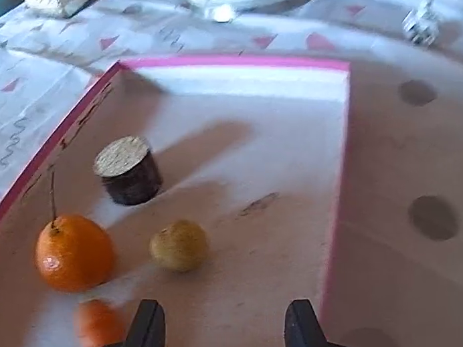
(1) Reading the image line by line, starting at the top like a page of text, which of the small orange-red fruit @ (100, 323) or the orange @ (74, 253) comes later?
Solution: The small orange-red fruit.
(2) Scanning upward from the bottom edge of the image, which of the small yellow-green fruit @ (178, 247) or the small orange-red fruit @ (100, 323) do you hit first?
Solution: The small orange-red fruit.
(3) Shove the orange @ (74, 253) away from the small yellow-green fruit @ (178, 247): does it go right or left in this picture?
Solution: Left.
